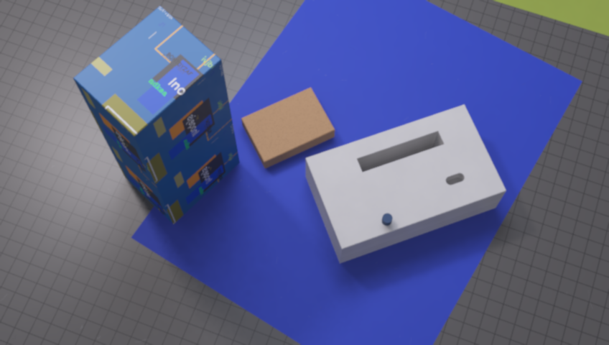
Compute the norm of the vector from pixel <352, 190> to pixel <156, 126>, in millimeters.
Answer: About 260 mm
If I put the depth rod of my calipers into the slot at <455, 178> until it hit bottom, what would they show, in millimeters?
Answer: About 14 mm
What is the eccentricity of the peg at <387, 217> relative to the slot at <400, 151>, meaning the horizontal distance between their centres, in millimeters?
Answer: About 85 mm
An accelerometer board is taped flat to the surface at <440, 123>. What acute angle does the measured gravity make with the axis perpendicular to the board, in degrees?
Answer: About 0 degrees
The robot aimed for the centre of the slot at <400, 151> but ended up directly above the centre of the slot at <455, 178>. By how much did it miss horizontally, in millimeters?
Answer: About 68 mm
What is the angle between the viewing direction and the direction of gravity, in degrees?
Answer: About 22 degrees
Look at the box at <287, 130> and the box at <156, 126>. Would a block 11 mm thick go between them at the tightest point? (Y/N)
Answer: Y
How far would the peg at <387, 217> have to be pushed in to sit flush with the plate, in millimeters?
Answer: About 10 mm
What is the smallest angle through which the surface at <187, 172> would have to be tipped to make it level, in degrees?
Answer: About 90 degrees
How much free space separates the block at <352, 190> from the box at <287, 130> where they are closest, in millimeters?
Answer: About 30 mm
